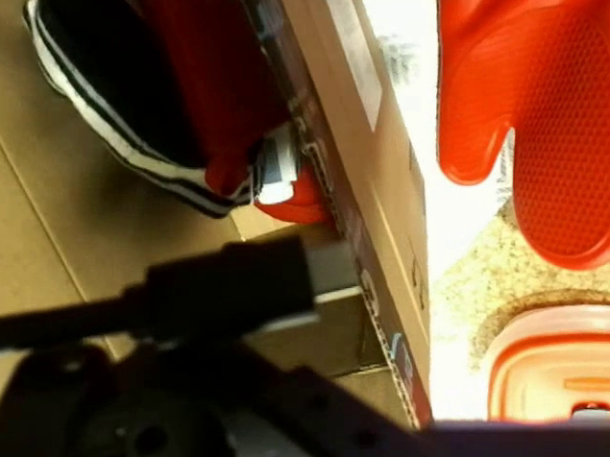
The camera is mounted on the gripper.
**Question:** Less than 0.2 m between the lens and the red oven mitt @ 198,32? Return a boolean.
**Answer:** False

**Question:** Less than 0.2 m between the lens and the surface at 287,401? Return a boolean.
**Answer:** True

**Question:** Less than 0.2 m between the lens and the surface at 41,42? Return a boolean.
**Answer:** False

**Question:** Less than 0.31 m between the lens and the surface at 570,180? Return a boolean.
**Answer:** False

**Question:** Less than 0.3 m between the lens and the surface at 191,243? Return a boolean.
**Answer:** False

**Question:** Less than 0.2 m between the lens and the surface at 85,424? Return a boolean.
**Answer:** True

